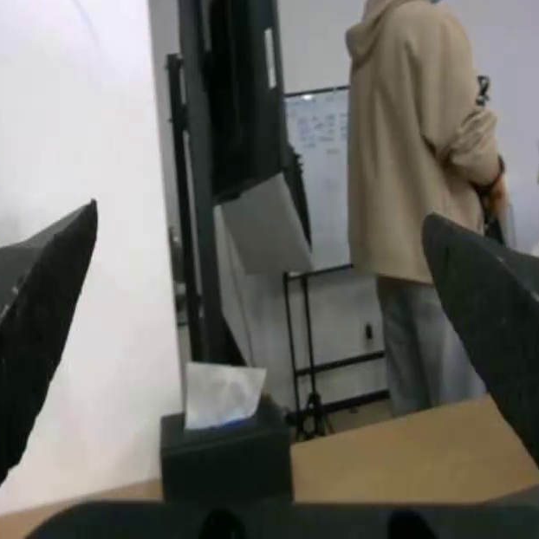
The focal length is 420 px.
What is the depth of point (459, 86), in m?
1.186
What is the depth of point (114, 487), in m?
0.760
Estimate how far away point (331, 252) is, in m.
2.910
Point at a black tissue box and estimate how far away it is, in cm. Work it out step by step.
Position in the image: (233, 464)
Opposite edges: (160, 455), (288, 448)
Size in pixels = √((288 − 160)² + (455 − 448)²) = 128 px
Actual size ≈ 19.3 cm
Depth = focal length × actual size / size in pixels = 420 × 19.3 / 128 = 63.3 cm
